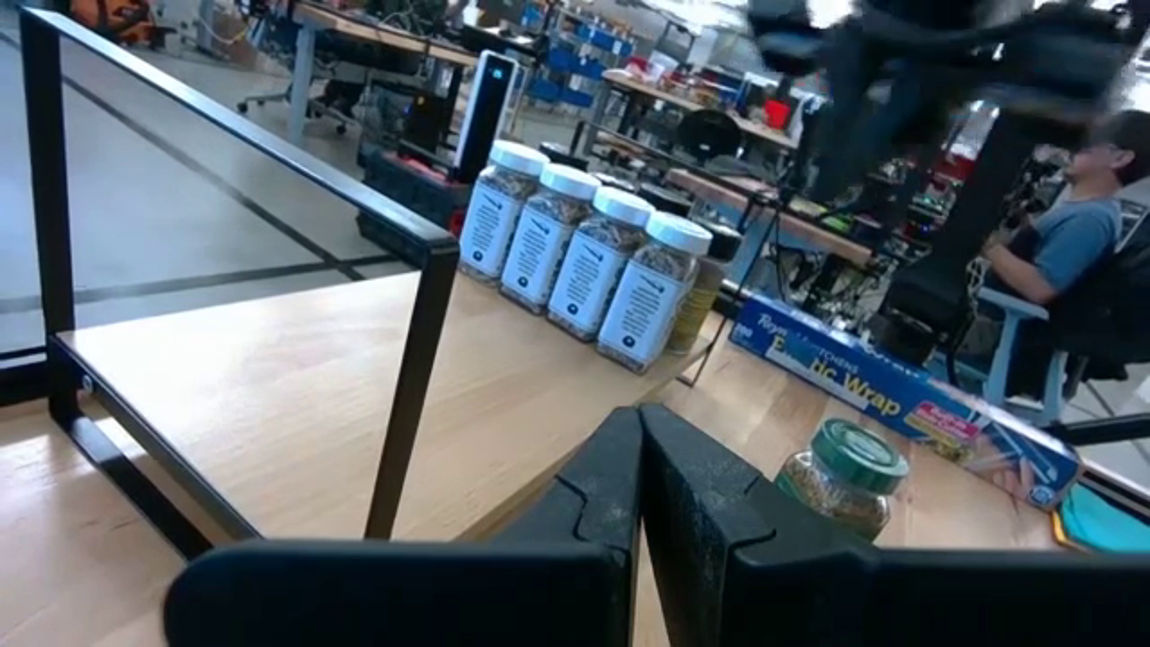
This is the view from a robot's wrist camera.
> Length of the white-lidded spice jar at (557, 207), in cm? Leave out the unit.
10.8
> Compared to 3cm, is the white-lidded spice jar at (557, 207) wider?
Yes.
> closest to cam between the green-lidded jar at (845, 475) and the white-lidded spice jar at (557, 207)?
green-lidded jar
